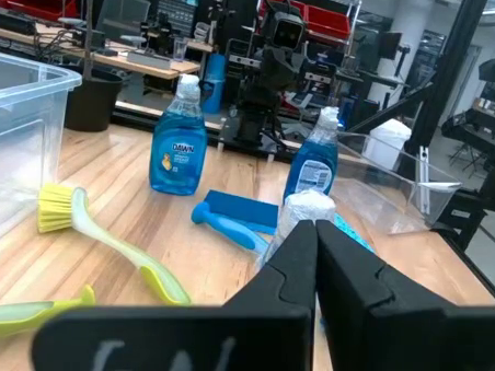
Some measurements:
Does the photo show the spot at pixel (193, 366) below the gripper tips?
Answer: Yes.
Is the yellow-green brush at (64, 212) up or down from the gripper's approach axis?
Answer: Down.
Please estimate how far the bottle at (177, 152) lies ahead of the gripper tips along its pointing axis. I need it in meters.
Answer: Roughly 0.372 meters.
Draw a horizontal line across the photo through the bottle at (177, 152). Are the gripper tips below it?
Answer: Yes.
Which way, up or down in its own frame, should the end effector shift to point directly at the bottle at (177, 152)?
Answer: Down.
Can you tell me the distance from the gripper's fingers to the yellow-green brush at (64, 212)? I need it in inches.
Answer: Roughly 13.6 inches.
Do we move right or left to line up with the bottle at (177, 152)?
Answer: Left.
